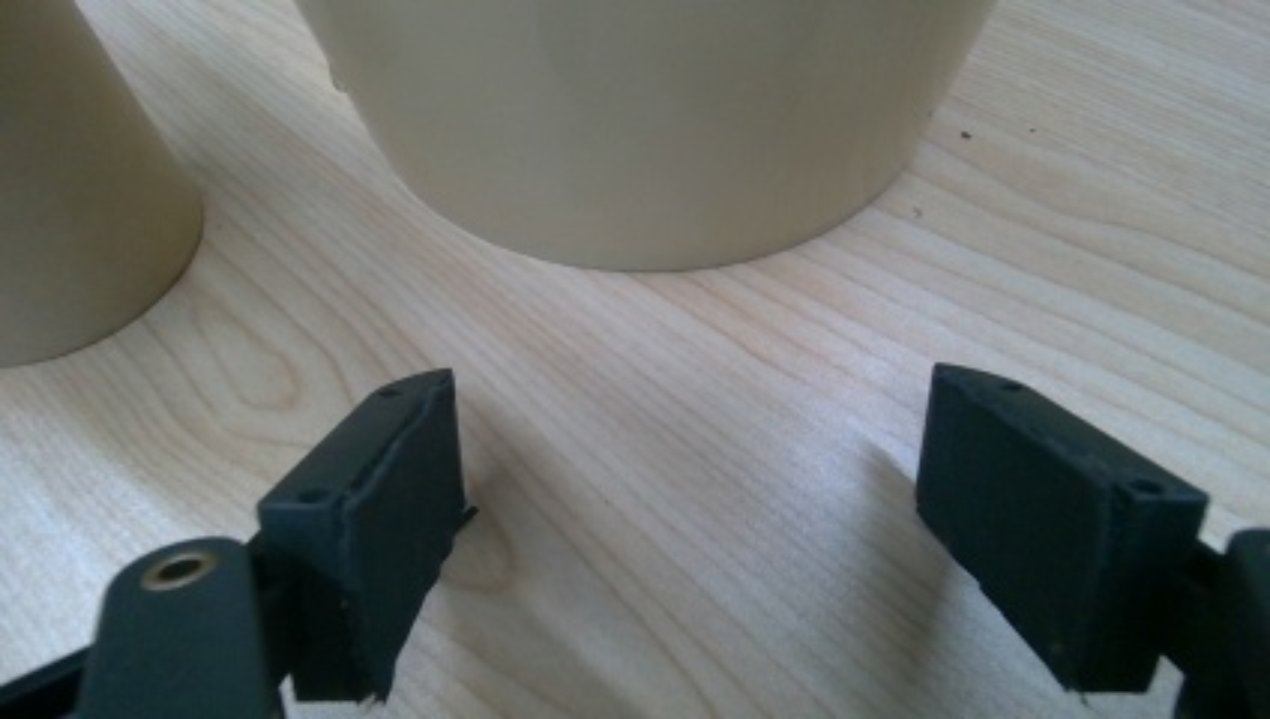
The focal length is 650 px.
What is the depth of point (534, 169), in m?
0.106
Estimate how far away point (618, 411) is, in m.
0.113
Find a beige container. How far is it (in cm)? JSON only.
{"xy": [645, 124], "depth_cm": 9.4}
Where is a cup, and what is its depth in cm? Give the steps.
Location: (73, 196)
Edges: (101, 43), (101, 340)
Size in pixels = 340 - 43 = 297 px
Actual size ≈ 5.2 cm
Depth = focal length × actual size / size in pixels = 650 × 5.2 / 297 = 11.4 cm
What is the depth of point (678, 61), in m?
0.085
